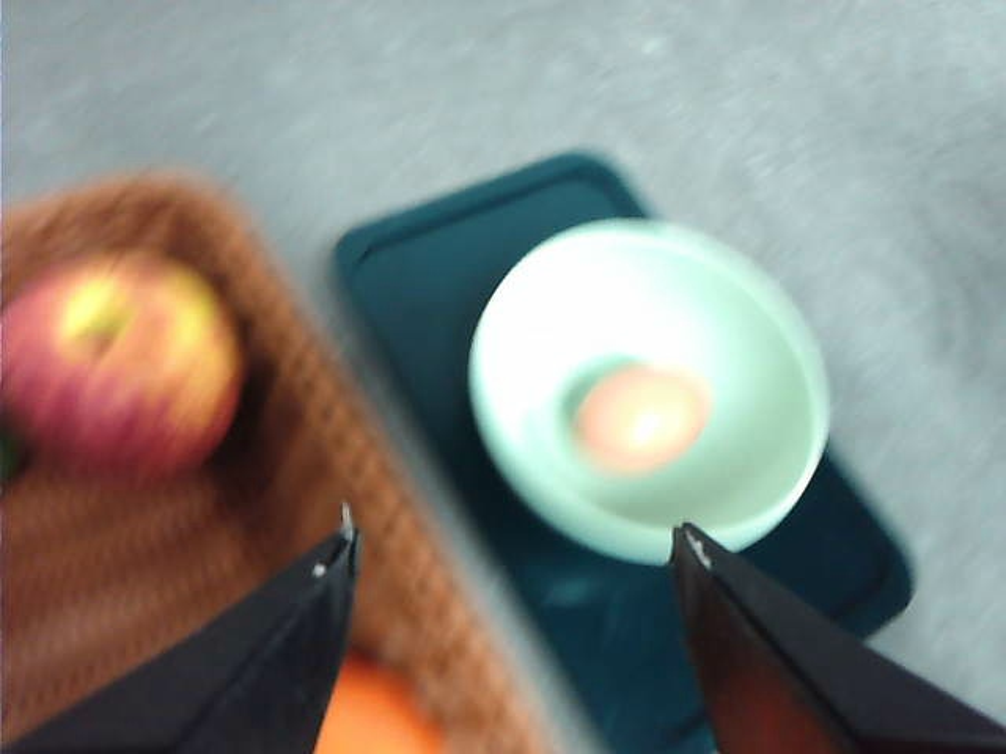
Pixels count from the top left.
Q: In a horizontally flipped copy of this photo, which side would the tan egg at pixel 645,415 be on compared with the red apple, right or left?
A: left
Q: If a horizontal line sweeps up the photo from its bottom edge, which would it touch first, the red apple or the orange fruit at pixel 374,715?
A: the orange fruit
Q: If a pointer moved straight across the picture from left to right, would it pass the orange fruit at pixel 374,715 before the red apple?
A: no
